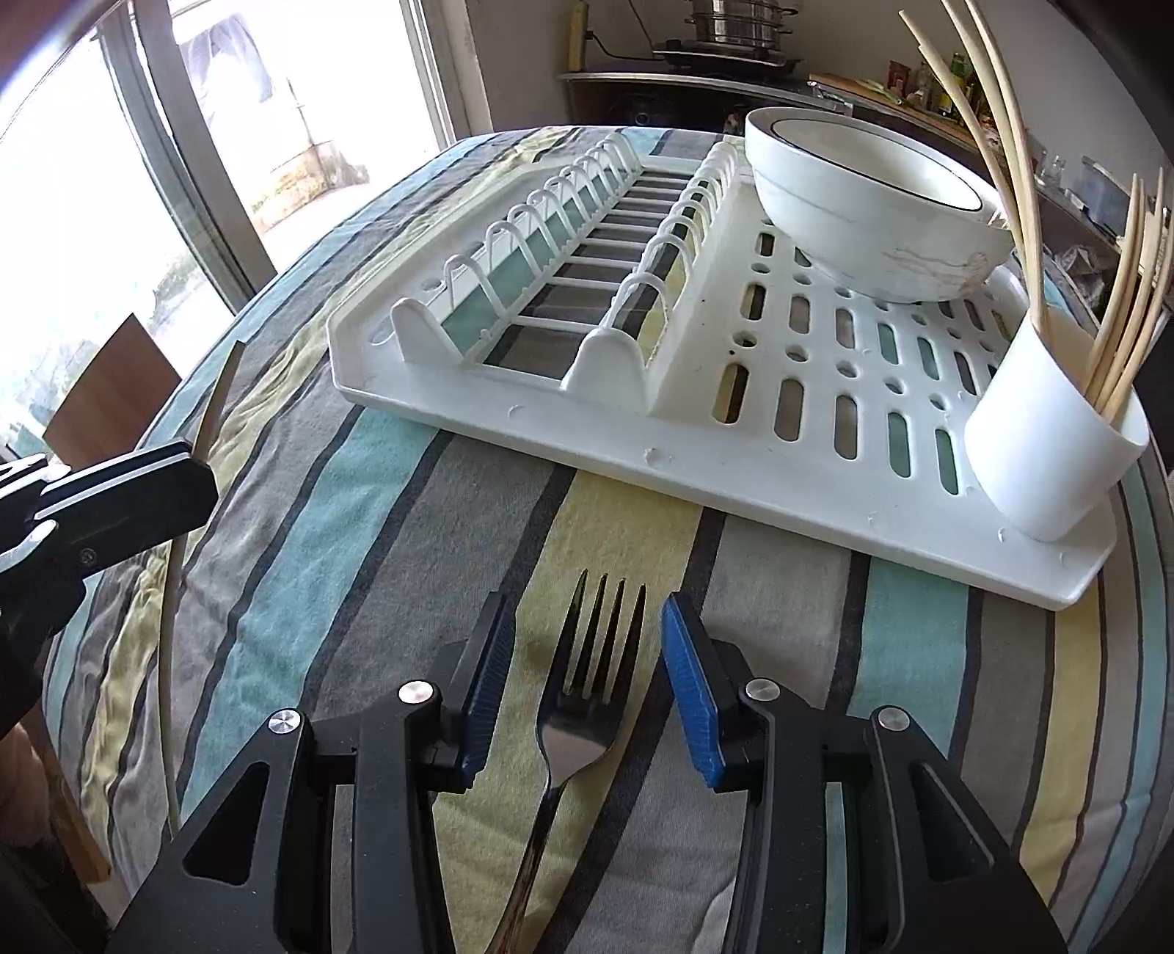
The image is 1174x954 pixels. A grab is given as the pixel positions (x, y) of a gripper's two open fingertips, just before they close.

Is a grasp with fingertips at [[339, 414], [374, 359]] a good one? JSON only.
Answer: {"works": false, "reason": "misses"}

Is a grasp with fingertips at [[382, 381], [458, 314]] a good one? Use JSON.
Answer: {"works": true}

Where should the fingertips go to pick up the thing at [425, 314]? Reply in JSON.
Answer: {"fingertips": [[409, 370], [446, 324]]}

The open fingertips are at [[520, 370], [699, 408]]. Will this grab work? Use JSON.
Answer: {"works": true}

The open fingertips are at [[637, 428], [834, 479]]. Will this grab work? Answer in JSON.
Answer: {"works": false, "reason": "misses"}

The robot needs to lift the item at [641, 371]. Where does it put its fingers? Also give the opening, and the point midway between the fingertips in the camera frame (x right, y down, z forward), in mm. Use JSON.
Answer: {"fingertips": [[564, 425], [647, 352]], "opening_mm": 44, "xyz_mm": [8, -36, 148]}

